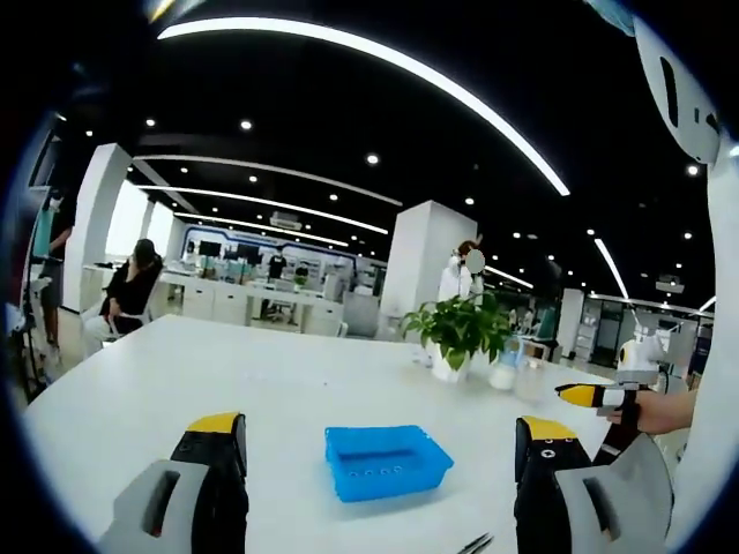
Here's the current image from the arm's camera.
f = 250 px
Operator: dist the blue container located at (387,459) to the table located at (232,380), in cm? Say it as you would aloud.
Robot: forty-one centimetres
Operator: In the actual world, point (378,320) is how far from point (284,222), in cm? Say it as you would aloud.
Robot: three hundred thirty-seven centimetres
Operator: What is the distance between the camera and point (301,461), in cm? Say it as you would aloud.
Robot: thirty centimetres
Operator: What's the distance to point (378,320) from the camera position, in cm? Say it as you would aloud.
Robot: two hundred eighty-three centimetres
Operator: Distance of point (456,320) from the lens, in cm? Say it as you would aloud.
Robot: seventy-seven centimetres
